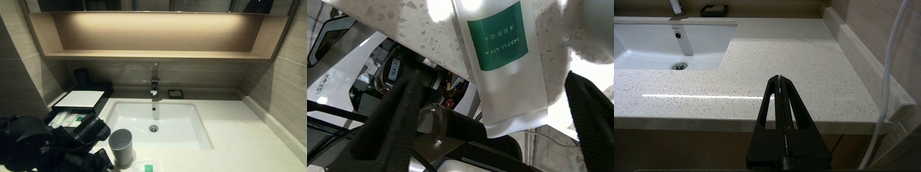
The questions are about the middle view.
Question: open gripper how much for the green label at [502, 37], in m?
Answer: Best guess: 0.026 m.

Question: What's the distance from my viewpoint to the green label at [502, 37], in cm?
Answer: The camera is 12.8 cm from the green label at [502, 37].

